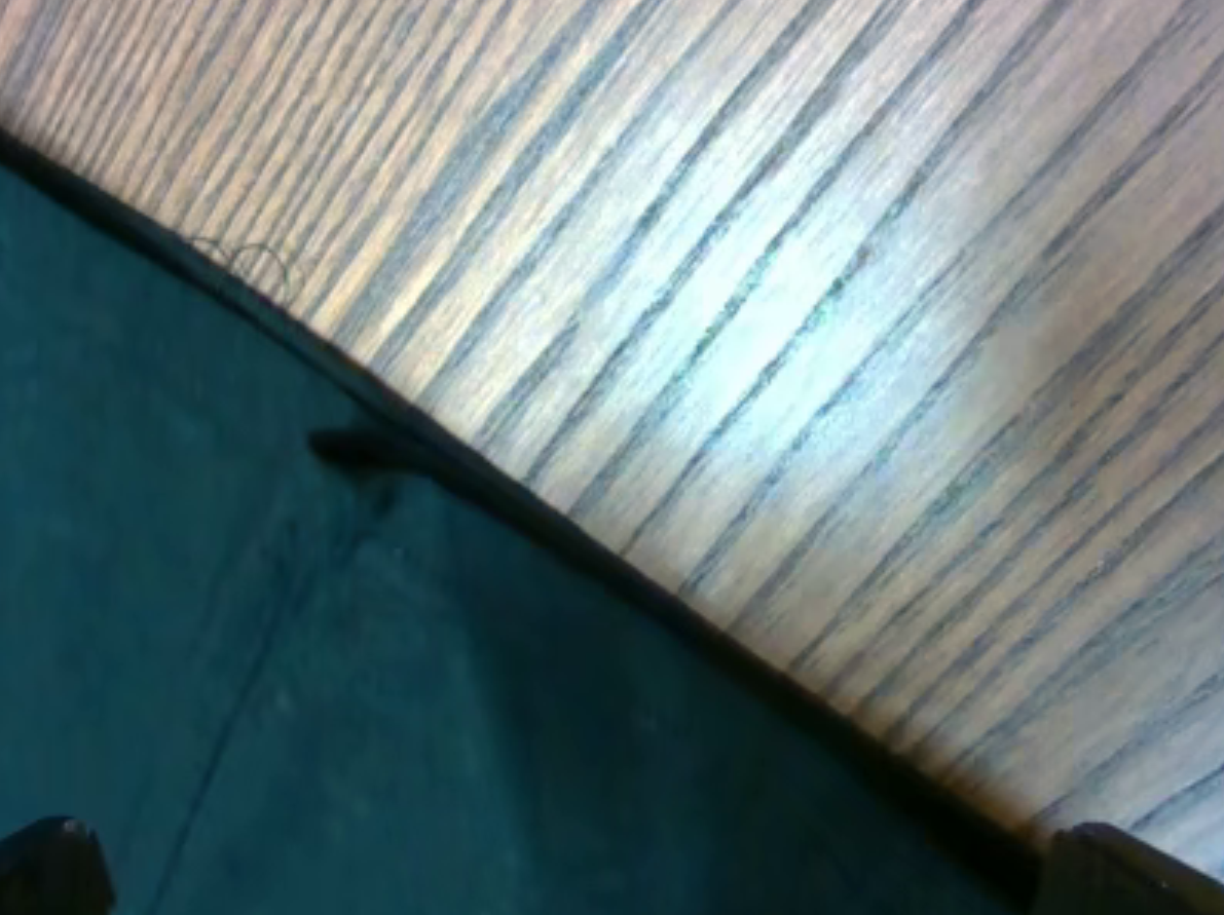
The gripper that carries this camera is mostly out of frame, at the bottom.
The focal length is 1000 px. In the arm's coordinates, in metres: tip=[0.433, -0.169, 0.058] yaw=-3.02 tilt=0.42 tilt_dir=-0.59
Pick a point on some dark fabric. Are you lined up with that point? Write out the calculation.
Dark fabric: at (7, 593)
Going straight down, the gripper lands at: (703, 674)
Gap right in the picture ≈ -0.142 m
Gap up in the picture ≈ -0.001 m
Picture right, in the arm's axes = (cos(yaw), sin(yaw)) = (cos(-3.02), sin(-3.02)) = (-0.993, -0.121)
Picture up, in the arm's axes = (-sin(yaw), cos(yaw)) = (0.121, -0.993)
Move = gap right × picture right + gap up × picture up = -0.142 × (-0.993, -0.121) + (-0.001) × (0.121, -0.993) = (0.141, 0.018) m
New position = tip + move = (0.433, -0.169) + (0.141, 0.018) = (0.574, -0.151) m
Distance to move = √(0.141² + 0.018²) = 0.142 m
Lined up (within 0.02 m)? 0.142 ≥ 0.02, so no
